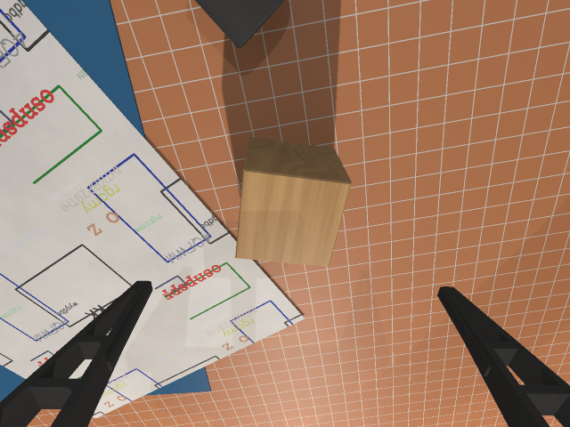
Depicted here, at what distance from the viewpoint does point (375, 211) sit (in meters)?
0.191

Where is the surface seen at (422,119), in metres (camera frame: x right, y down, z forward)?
(0.069, -0.047, 0.165)

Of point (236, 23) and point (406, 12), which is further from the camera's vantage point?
point (406, 12)

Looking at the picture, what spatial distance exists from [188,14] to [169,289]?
0.156 m

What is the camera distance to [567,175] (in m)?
0.183

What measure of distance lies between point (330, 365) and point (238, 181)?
0.560 feet

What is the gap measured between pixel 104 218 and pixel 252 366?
0.156 metres

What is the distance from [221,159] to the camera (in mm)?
172

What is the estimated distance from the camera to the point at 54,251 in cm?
19.5

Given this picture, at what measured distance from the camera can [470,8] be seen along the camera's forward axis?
14.2 cm

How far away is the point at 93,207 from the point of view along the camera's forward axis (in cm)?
18.1

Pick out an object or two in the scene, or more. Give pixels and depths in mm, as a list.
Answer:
- cube (290, 203): 136 mm

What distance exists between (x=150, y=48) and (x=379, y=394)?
301 mm

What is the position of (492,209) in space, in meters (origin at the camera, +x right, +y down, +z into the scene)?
(0.122, -0.002, 0.193)

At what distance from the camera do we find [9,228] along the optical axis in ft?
0.610

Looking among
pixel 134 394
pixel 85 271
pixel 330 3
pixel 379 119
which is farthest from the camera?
pixel 134 394

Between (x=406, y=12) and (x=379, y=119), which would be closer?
(x=406, y=12)

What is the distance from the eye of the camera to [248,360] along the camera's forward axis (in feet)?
0.830
